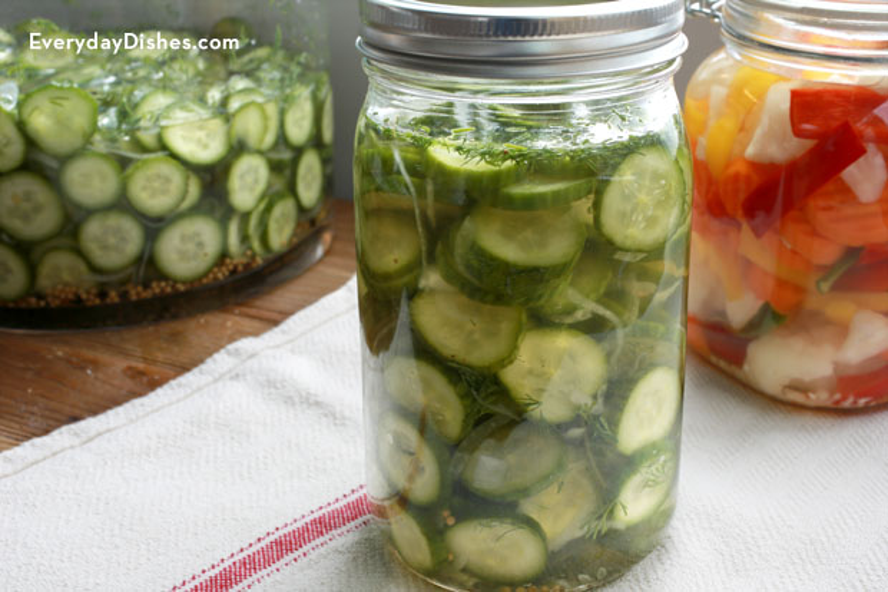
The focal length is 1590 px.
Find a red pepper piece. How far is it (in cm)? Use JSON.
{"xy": [802, 178], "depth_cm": 56.6}
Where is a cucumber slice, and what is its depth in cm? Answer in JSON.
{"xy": [519, 251], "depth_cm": 44.9}
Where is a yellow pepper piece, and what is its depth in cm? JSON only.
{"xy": [735, 115], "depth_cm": 58.7}
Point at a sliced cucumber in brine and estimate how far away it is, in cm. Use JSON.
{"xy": [467, 328], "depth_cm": 46.0}
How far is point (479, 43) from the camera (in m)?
0.436
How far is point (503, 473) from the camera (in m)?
0.473
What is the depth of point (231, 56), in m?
0.683
